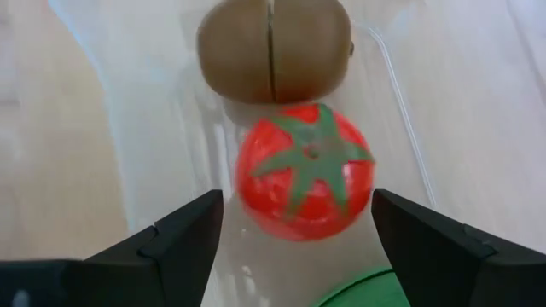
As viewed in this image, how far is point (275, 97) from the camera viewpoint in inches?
4.52

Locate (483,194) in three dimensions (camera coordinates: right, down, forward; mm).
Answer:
(109, 20, 144)

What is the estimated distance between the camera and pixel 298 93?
11.3 centimetres

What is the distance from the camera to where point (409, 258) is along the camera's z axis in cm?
8.4

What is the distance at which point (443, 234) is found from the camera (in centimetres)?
6.9

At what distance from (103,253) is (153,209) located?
8.4cm

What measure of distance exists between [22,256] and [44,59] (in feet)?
0.347

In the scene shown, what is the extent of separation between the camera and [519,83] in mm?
152

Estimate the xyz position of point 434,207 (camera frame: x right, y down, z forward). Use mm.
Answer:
(83, 27, 143)

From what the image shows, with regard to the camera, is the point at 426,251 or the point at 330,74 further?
the point at 330,74

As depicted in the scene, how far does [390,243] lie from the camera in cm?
9.4

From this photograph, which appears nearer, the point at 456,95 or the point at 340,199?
the point at 340,199

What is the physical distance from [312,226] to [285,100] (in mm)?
54

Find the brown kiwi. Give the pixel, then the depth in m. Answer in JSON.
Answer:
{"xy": [275, 47], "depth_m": 0.102}

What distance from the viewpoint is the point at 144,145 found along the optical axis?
0.481ft

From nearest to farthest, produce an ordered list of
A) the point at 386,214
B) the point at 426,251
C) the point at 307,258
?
the point at 426,251, the point at 386,214, the point at 307,258

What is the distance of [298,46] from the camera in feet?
0.338

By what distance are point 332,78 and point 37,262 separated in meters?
0.104

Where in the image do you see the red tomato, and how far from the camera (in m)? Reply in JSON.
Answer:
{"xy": [303, 170], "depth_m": 0.092}
